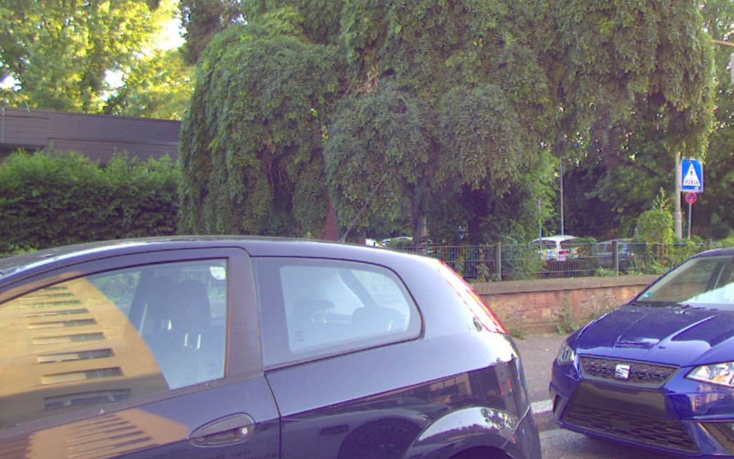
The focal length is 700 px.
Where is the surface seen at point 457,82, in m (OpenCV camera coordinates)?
(1.18, -1.86, 9.13)

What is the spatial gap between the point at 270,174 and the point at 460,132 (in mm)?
3902

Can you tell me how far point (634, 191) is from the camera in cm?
4345

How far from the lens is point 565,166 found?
1639 inches

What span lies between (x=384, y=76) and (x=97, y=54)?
38566 millimetres

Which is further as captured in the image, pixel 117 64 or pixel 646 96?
pixel 117 64

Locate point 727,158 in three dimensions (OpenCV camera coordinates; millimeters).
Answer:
(18586, -3519, 35684)

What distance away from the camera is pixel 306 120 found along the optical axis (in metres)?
9.98

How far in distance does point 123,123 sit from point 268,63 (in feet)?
64.2

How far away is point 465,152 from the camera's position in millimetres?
8692

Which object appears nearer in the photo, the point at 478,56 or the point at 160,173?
the point at 478,56

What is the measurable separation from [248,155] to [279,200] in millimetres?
1711

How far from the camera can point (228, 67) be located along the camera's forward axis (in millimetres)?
9981

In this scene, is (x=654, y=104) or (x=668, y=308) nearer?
(x=668, y=308)

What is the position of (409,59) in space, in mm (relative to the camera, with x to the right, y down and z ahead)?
(577, -2210, 9392)

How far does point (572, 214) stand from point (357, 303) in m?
37.4

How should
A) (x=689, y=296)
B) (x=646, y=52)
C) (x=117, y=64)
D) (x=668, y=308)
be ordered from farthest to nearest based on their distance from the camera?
(x=117, y=64)
(x=646, y=52)
(x=689, y=296)
(x=668, y=308)

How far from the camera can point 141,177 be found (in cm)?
1424

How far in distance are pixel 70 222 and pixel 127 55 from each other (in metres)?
35.9

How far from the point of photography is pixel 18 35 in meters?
41.9

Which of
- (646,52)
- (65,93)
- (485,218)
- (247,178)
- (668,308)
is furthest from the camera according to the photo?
(65,93)

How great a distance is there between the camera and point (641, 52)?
880 cm

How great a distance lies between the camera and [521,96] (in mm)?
9147
